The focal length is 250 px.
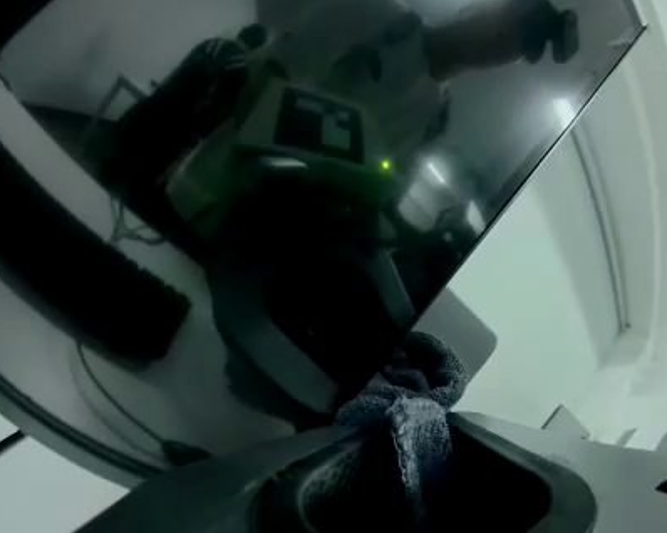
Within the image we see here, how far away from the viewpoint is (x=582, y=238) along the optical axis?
652mm

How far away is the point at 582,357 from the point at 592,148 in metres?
1.09

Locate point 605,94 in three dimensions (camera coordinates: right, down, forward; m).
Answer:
(0.703, -0.531, 0.374)

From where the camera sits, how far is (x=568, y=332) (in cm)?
76.4

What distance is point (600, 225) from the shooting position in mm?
659

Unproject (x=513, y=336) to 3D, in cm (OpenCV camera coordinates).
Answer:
(57.7, 22.7, 66.4)

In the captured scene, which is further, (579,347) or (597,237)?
(579,347)

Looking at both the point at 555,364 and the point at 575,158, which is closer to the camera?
the point at 575,158

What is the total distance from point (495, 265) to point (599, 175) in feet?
1.98

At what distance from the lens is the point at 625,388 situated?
80.0cm

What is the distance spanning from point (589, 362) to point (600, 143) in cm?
125.7

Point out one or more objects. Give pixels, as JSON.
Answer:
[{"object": "cloth", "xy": [408, 433]}, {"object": "computer monitor", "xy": [371, 64]}]

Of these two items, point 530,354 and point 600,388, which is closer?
point 530,354

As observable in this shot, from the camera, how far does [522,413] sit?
2.661 feet

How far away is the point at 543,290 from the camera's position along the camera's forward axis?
653 mm

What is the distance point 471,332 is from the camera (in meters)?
0.24

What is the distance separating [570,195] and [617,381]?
1.43 meters

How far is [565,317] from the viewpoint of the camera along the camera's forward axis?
2.395 feet
